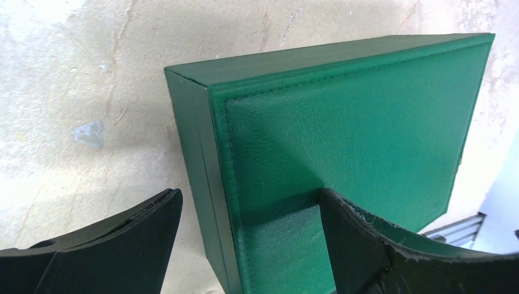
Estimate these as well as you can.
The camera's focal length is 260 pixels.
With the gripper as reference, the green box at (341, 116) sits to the right.
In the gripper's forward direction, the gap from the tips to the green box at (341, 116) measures 1 inch.
